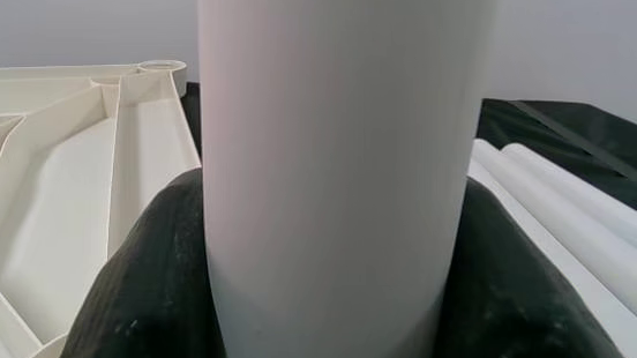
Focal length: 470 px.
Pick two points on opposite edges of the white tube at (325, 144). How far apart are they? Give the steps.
True size ≈ 3.4 cm
Opposite edges: (204, 144), (470, 144)
Apparent size = 470 - 204 = 266 px
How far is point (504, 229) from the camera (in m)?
0.06
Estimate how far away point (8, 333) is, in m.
0.18
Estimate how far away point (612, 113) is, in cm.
59.6
